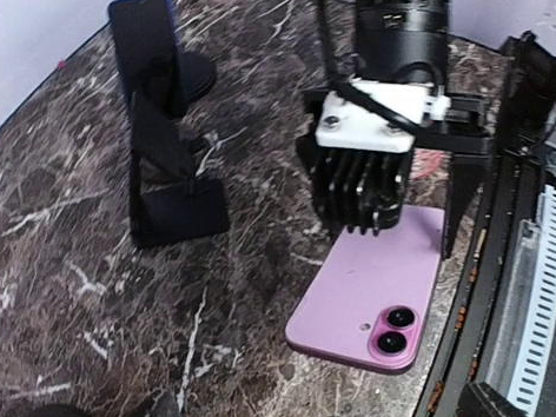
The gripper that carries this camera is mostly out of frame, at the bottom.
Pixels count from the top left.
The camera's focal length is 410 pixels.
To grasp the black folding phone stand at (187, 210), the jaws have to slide left.
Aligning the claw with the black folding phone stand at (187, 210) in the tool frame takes 15 centimetres left and 11 centimetres down.
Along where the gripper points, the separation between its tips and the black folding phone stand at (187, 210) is 34 centimetres.
